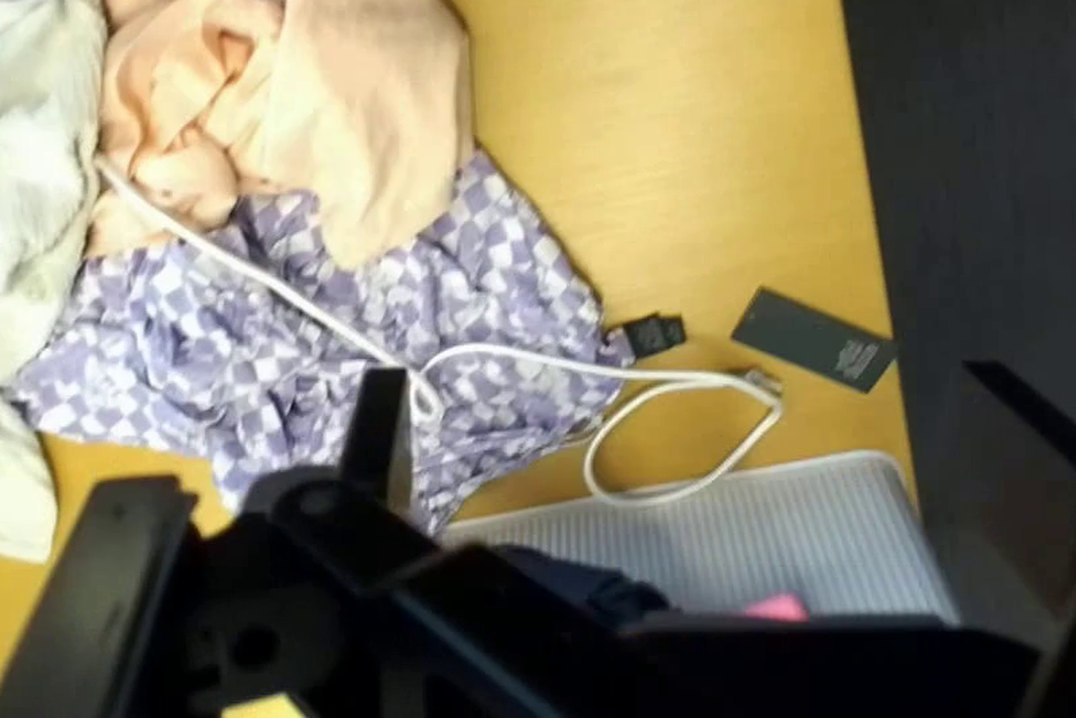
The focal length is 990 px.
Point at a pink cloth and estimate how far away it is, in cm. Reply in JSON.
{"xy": [287, 76], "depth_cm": 49.7}
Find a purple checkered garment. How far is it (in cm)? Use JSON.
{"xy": [186, 369], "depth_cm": 55.2}
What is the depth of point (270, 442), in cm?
60.1
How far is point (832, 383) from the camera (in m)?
0.622
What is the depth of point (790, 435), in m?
0.639
